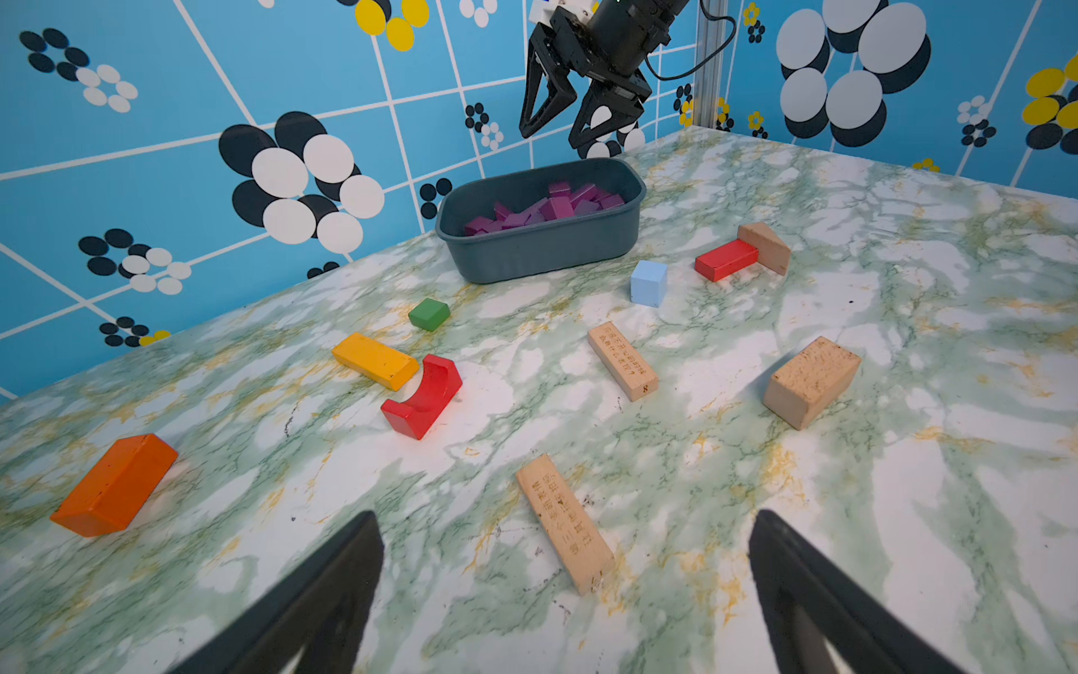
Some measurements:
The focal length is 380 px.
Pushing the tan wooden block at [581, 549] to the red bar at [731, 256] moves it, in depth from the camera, farther
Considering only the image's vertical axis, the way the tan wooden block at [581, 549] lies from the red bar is down.
